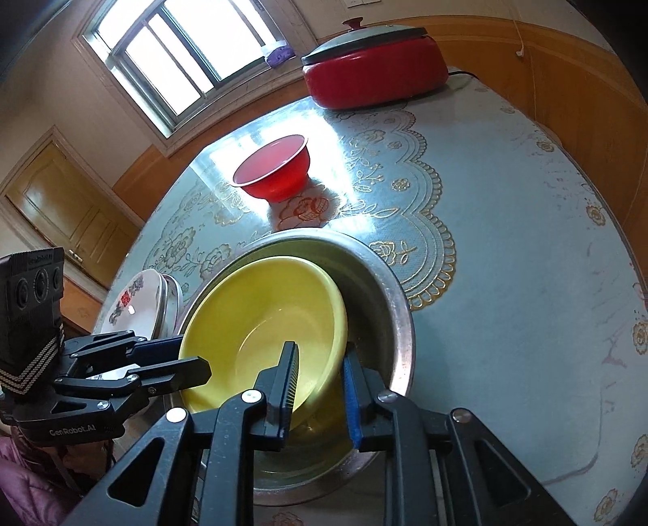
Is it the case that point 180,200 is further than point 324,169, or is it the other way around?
point 180,200

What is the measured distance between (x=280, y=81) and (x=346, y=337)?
1.480m

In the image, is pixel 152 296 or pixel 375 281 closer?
pixel 375 281

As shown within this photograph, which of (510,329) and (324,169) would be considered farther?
(324,169)

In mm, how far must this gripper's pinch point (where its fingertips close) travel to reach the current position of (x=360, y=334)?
35

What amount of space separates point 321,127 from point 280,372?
0.474 metres

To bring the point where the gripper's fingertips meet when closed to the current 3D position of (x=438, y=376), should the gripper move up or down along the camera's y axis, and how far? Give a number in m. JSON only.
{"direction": "down", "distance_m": 0.023}

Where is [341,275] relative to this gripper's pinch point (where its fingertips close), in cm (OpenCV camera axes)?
(1.3, -4.1, 3.0)

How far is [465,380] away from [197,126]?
6.235 ft

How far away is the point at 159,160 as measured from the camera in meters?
1.580

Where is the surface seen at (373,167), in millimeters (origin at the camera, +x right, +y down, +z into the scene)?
(67, -140, 278)

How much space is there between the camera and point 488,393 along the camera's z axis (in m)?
0.114

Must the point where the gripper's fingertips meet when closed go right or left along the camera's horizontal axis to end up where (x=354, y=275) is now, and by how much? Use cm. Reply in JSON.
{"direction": "right", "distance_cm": 2.0}

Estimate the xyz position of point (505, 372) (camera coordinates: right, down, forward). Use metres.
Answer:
(0.116, 0.056, 0.115)

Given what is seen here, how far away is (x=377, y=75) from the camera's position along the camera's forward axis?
327 mm

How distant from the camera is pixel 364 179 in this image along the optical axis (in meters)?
0.271

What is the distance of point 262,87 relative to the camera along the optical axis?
1.076 m

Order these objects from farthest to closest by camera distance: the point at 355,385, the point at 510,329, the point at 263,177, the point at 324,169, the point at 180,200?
the point at 180,200
the point at 324,169
the point at 263,177
the point at 510,329
the point at 355,385

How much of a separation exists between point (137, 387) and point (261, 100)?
1.563 metres

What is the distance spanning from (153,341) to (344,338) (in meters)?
0.138

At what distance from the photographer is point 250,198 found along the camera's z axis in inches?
14.40

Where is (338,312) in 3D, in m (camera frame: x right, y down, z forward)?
(0.009, 0.015, 0.119)

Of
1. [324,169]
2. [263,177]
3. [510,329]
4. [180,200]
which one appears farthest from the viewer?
[180,200]

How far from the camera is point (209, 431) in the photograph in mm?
63

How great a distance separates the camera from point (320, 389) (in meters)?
0.101

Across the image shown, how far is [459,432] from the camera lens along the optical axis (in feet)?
0.187

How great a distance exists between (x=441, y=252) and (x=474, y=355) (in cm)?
8.6
